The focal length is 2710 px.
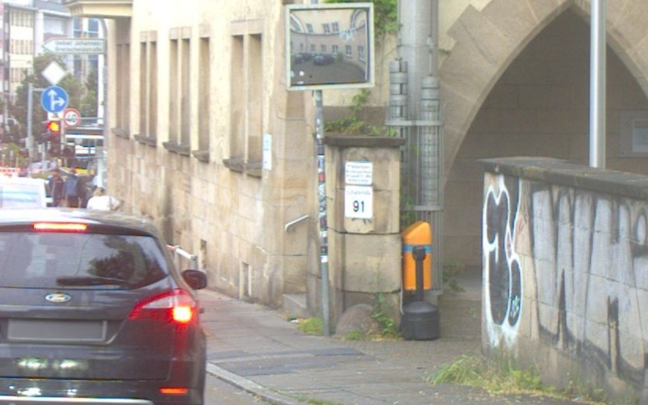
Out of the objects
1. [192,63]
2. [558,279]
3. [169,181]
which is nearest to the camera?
[558,279]

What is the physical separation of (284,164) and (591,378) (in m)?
17.2

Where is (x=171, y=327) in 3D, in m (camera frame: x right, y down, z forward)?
(-0.86, 0.70, 15.31)

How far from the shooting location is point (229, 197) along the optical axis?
41408 mm

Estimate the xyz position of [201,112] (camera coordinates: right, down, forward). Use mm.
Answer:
(-2107, -1536, 46457)

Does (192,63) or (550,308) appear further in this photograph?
(192,63)

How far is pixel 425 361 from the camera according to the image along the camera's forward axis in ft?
90.2

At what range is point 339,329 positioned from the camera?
30949mm

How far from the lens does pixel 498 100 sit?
3126 centimetres

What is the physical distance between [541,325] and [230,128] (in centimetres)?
2115

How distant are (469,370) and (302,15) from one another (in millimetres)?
9229

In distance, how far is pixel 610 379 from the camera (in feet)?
63.9

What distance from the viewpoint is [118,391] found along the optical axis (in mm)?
15183

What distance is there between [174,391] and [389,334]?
13750mm

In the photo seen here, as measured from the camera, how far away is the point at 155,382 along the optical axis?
49.7 feet

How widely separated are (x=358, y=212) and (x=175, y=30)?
20.9m

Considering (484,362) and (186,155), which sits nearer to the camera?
(484,362)

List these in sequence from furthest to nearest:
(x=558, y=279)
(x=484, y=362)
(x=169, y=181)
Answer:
(x=169, y=181), (x=484, y=362), (x=558, y=279)

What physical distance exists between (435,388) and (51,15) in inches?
1428

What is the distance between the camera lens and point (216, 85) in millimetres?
42913

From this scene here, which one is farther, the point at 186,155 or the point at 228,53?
the point at 186,155

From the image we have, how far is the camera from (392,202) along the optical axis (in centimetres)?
2909

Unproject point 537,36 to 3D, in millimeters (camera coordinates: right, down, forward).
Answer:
(2448, -1880, 31283)
